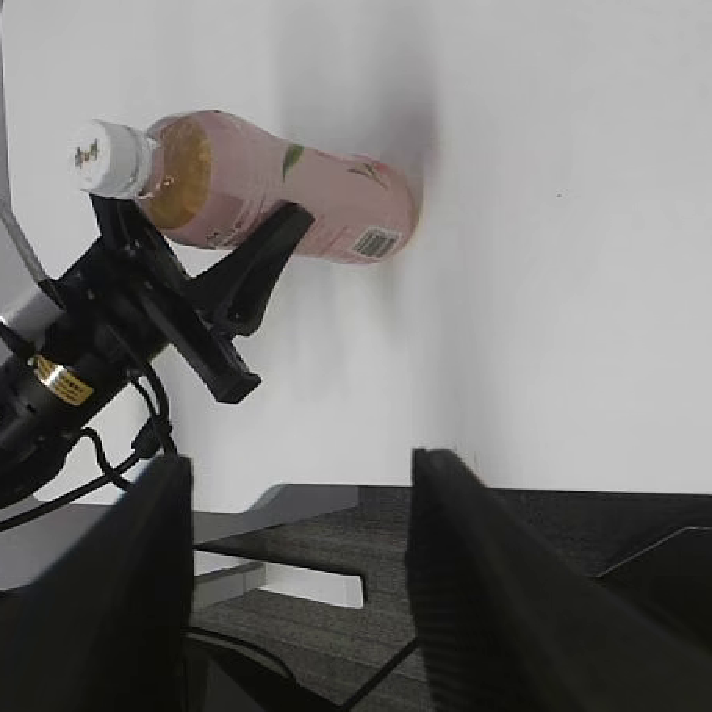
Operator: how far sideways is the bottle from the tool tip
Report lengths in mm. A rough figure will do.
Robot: left 8
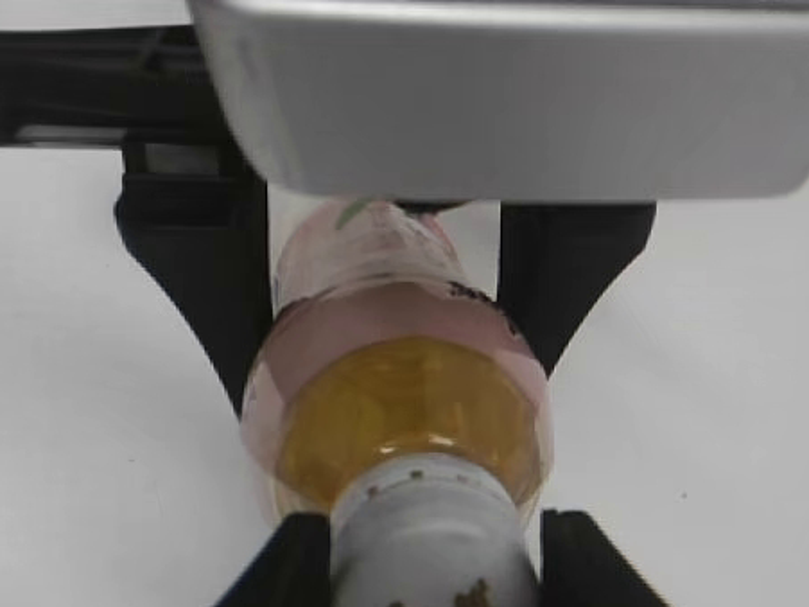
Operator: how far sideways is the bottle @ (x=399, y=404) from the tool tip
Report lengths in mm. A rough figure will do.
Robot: left 6
